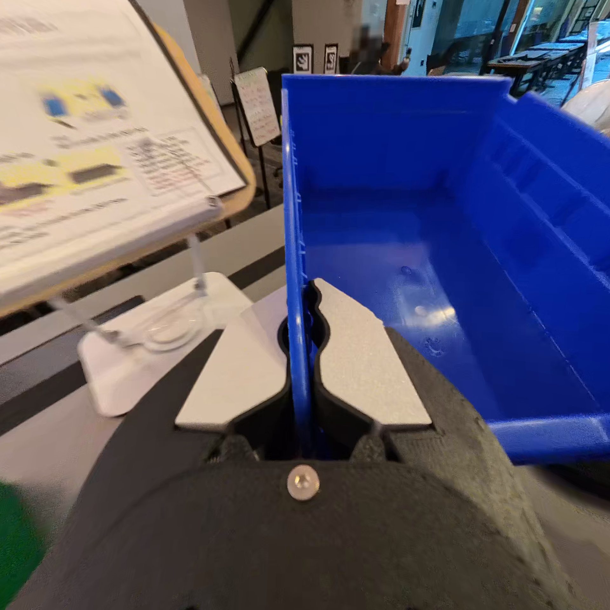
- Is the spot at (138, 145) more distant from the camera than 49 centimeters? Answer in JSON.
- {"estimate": false}
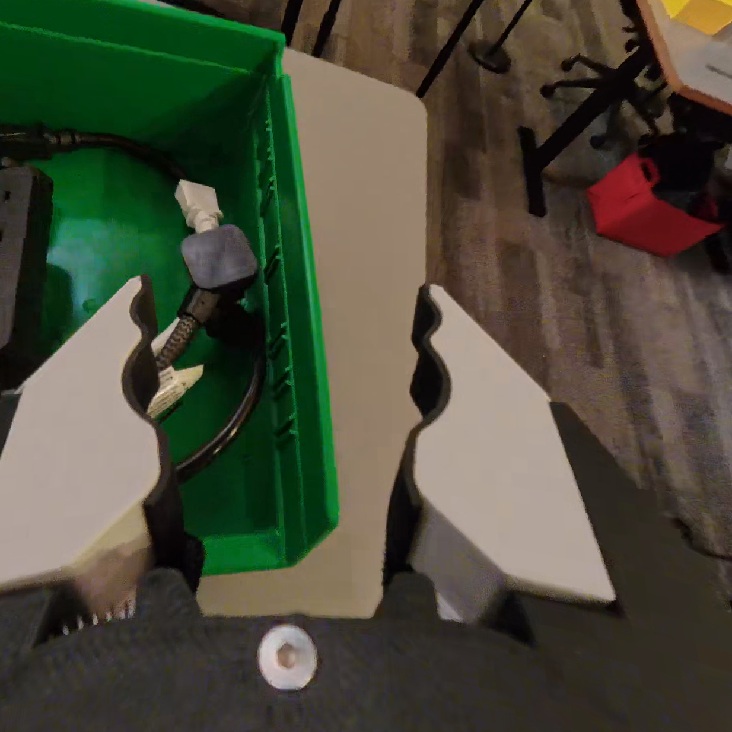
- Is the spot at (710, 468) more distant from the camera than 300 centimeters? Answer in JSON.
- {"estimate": false}
